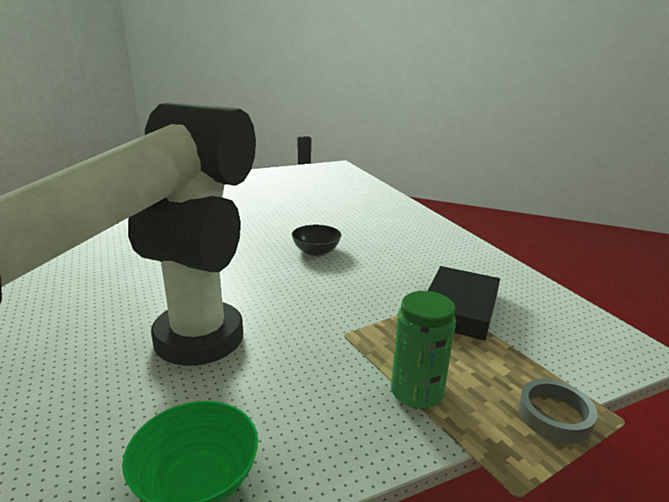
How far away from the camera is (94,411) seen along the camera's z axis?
0.649m

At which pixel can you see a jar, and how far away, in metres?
(422,348), 0.617 metres

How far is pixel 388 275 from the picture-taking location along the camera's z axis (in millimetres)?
1016

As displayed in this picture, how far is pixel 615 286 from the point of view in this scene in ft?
8.412

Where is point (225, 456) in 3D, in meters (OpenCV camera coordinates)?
(-0.131, 0.247, 0.580)

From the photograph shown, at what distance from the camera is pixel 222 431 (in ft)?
1.952

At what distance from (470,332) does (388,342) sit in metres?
0.142

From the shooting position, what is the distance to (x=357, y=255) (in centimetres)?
109.8

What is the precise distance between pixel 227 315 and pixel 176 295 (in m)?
0.110

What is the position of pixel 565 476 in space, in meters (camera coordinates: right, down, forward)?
(0.708, 0.690, 1.475)

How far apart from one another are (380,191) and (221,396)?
972 mm

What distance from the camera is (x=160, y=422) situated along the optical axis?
57.7cm

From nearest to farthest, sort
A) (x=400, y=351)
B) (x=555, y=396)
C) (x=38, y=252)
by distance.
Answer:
1. (x=38, y=252)
2. (x=400, y=351)
3. (x=555, y=396)

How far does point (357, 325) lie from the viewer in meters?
0.849

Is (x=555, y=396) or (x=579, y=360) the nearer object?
(x=555, y=396)

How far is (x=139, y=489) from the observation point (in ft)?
1.671

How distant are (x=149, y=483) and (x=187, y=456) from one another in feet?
0.182

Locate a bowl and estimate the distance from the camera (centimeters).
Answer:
(191, 453), 58.4 centimeters

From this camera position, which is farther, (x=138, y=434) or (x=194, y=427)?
(x=194, y=427)
